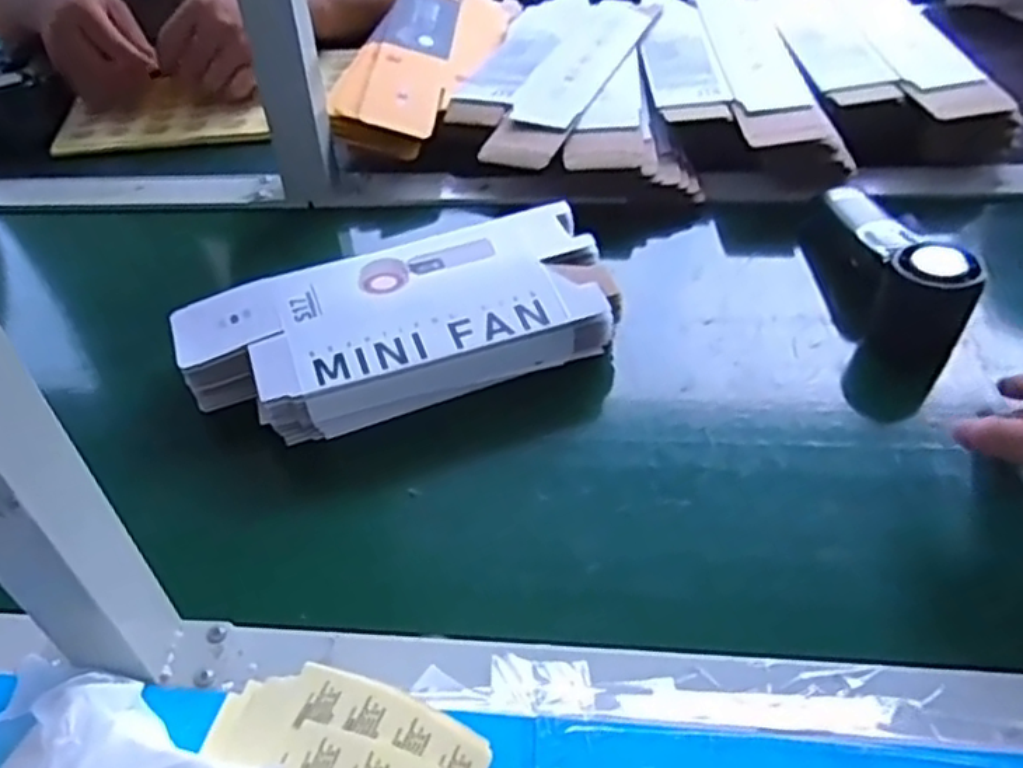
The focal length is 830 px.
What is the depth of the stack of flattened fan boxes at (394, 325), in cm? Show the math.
Edges: (189, 388), (611, 277)
Actual span ≈ 28.8 cm
Span in pixels = √((611 − 189)² + (388 − 277)²) = 436 px
Distance from the camera = focal length × actual span ÷ span in pixels = 830 × 28.8 ÷ 436 = 54.8 cm
